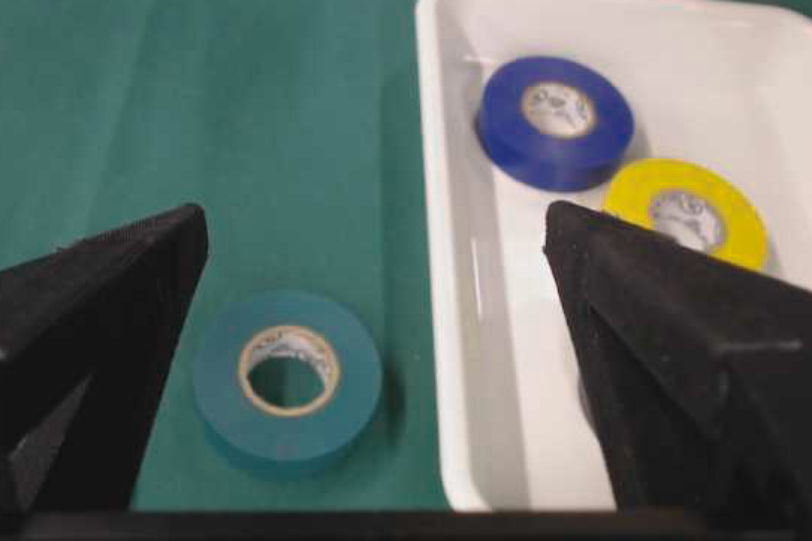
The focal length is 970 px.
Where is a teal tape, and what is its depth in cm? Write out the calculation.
Location: (268, 440)
Endpoints: (193, 384), (380, 384)
Size in the image = 380 − 193 = 187 px
Actual size ≈ 6.9 cm
Depth = focal length × actual size / size in the image = 970 × 6.9 / 187 = 35.8 cm
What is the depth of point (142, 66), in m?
0.466
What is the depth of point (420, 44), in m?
0.443
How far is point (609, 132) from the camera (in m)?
0.454
